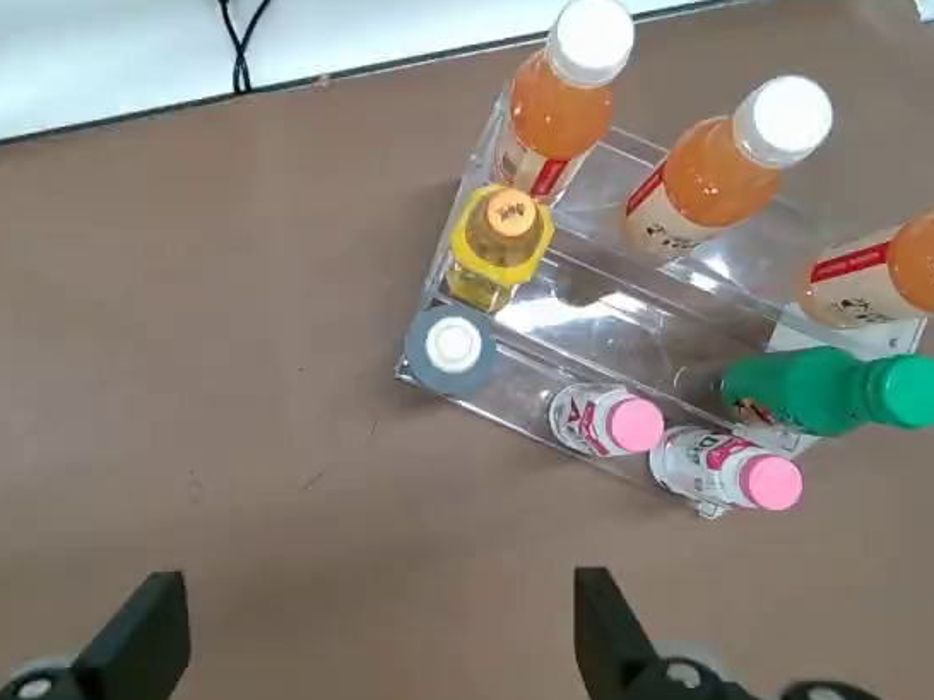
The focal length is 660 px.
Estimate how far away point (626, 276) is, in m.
0.62
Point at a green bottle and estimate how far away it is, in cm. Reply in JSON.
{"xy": [815, 391], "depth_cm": 45.8}
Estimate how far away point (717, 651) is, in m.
0.66
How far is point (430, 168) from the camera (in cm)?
70.4
